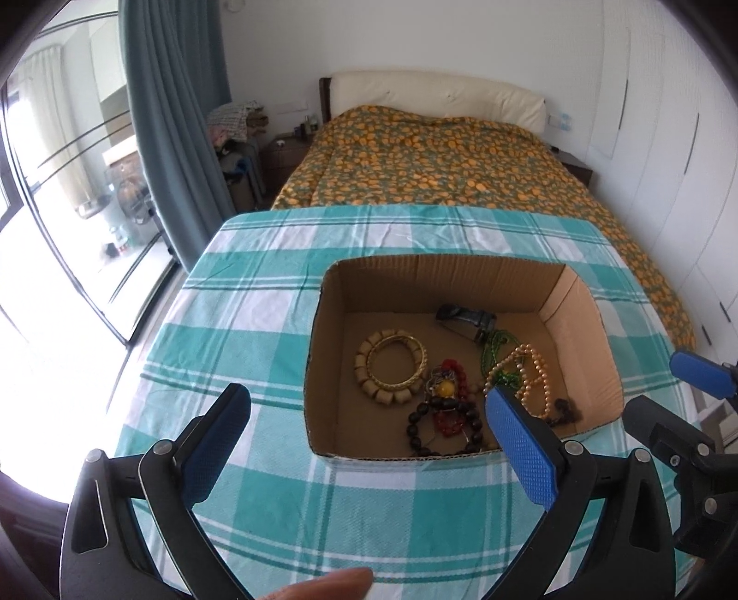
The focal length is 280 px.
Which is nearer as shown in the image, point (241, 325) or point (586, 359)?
point (586, 359)

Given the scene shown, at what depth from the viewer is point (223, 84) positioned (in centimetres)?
158.3

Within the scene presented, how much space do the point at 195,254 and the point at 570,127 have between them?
3142mm

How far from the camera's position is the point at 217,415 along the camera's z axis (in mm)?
80

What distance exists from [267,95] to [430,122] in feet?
4.321

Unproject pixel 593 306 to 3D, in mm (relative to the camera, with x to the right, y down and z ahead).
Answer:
(250, 1, 241)

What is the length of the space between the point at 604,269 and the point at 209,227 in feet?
6.047

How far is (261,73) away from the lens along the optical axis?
5.181 feet

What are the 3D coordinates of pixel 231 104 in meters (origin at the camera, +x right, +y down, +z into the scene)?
(-1.082, -1.622, 1.677)

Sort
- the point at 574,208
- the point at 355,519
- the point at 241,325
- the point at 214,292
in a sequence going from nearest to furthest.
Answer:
the point at 355,519 → the point at 241,325 → the point at 214,292 → the point at 574,208

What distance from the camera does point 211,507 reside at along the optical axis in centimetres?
20.7

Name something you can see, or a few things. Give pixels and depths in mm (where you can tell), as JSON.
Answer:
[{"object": "checked tabletop", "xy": [258, 323], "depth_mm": 367}, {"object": "cardboard box", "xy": [466, 272], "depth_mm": 306}, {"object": "green bead necklace", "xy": [496, 351]}, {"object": "pearl necklace", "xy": [531, 374]}, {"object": "dark bead bracelet", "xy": [443, 423]}, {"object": "wooden bead bracelet", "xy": [390, 367]}]

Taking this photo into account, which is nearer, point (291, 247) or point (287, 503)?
point (287, 503)

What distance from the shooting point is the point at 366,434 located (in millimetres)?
264

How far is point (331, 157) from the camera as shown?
4.983 feet

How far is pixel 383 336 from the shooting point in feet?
1.068

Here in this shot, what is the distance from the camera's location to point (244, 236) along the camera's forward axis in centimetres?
51.6

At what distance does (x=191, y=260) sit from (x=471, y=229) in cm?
168.5
